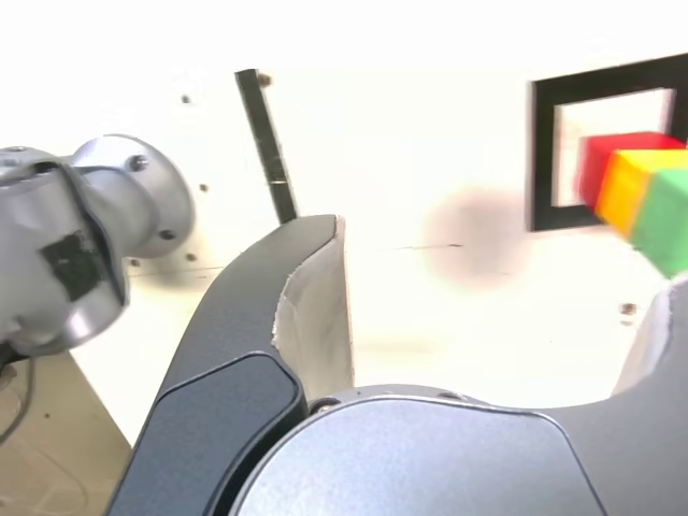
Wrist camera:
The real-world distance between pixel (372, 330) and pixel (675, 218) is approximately 9.6 inches.
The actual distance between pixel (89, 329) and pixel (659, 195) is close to 12.7 inches.
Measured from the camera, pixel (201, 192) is 13.2 inches away.
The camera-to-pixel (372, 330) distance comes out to 14.9 inches.
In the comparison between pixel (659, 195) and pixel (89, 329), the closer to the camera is pixel (659, 195).
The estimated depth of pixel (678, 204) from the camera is 7.2 inches.
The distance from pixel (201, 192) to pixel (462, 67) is 8.4 inches.
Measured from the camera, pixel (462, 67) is 10.4 inches away.
